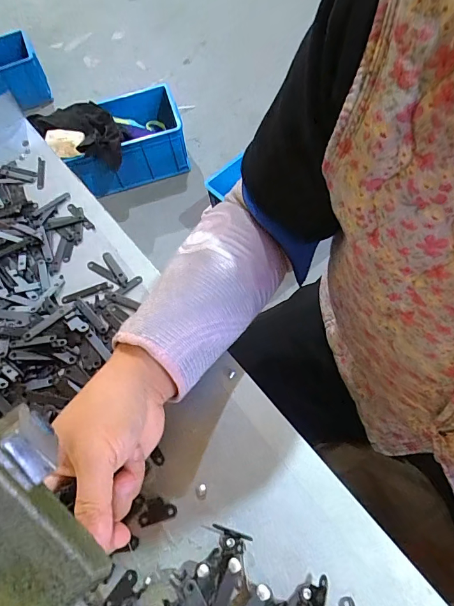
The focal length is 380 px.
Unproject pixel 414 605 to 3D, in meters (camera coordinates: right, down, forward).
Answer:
(0.123, 0.199, 0.253)

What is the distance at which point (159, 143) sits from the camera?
1.466m

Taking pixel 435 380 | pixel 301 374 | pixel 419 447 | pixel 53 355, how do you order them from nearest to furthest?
1. pixel 435 380
2. pixel 53 355
3. pixel 419 447
4. pixel 301 374

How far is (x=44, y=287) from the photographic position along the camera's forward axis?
1.327 feet

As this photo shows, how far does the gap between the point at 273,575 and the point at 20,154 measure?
0.559 metres

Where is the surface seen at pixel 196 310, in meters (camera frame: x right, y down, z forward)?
(-0.024, 0.006, 0.296)

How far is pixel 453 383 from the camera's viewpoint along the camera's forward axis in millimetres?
269

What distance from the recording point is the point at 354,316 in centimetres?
32.5

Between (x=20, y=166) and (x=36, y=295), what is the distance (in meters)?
0.215

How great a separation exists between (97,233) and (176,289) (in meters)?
0.183

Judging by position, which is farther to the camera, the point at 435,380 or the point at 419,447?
the point at 419,447

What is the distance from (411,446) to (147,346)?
0.302 m

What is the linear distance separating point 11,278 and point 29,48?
2.056 metres

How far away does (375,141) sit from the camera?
0.702ft

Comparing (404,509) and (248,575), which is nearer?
(248,575)

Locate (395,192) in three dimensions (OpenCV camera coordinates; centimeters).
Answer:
(9.6, -6.3, 22.0)

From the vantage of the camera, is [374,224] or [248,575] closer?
[374,224]

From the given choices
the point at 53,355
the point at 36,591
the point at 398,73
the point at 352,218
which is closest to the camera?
the point at 36,591

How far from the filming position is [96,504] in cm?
21.9

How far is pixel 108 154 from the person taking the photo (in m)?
1.421

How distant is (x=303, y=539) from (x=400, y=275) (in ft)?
0.654

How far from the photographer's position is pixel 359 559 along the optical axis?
26.9 centimetres

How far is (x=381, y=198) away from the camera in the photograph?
0.741 feet
